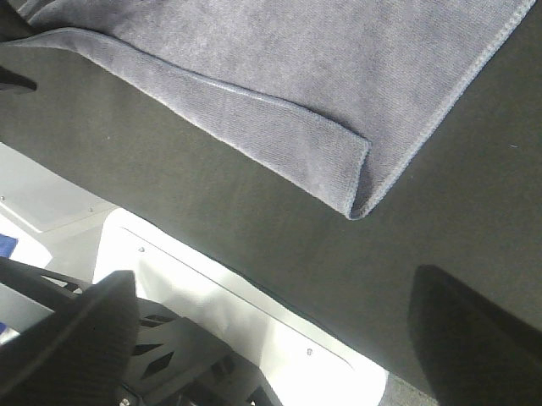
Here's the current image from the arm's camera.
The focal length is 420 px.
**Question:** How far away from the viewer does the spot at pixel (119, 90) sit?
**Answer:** 14.4 inches

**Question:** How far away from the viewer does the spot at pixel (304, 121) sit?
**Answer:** 11.9 inches

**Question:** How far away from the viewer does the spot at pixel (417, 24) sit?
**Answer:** 10.2 inches

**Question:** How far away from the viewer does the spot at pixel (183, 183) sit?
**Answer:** 14.2 inches

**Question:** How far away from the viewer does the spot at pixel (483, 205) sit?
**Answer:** 10.5 inches

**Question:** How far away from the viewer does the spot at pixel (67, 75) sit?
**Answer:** 15.3 inches

